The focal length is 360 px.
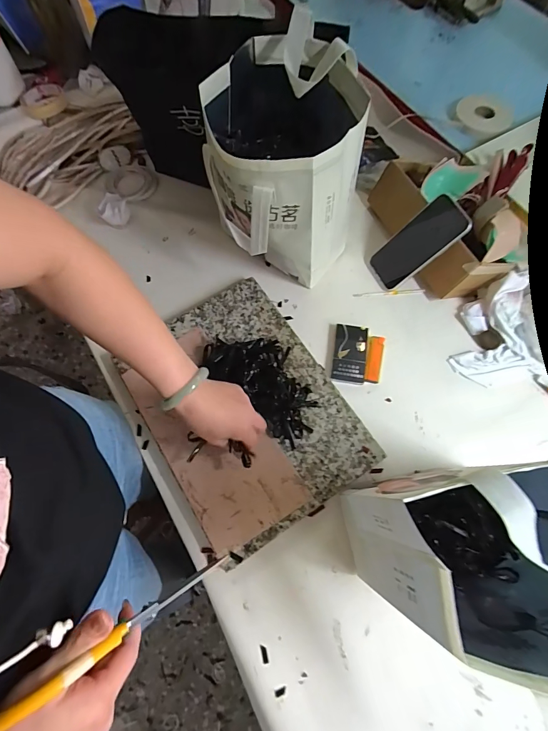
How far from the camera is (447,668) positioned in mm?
464

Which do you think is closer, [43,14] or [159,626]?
[43,14]

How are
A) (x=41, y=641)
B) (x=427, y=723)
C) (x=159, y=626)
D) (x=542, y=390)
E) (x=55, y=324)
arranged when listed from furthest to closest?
(x=55, y=324), (x=159, y=626), (x=542, y=390), (x=427, y=723), (x=41, y=641)

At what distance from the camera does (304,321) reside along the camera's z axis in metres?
0.641

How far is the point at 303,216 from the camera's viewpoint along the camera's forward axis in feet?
1.598

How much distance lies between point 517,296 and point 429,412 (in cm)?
24.3

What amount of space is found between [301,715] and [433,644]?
18.9 centimetres

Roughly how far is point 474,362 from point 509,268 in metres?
0.174

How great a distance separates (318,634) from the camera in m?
0.481

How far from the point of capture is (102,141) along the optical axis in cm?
74.8

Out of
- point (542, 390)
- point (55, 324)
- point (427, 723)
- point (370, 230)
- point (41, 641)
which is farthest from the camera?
point (55, 324)

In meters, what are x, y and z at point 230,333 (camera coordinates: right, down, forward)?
(-0.073, -0.054, 0.611)

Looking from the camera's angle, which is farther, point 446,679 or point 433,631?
point 446,679

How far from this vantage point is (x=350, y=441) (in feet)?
1.789

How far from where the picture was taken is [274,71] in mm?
495

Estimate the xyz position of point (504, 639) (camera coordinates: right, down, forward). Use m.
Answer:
(0.199, 0.237, 0.313)

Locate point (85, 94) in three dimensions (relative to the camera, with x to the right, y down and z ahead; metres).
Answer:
(-0.404, -0.581, 0.776)

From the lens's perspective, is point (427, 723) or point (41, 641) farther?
point (427, 723)

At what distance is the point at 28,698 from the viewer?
245 millimetres

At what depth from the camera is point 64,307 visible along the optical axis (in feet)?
1.086

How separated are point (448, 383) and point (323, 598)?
37.7cm

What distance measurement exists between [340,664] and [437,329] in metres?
0.516

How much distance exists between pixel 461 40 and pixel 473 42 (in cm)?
2.7
